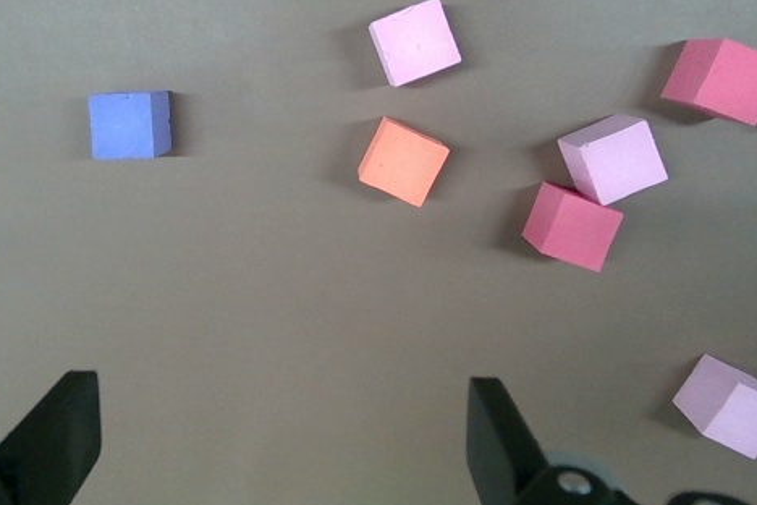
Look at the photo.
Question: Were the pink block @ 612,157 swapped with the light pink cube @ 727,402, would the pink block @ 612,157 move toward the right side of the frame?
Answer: yes

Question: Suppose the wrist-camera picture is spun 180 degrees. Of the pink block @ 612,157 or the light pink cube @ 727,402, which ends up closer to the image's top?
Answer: the light pink cube

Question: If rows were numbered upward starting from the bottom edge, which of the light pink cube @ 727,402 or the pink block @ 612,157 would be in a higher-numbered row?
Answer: the pink block

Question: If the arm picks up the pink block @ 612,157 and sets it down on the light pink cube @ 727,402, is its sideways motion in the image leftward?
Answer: no

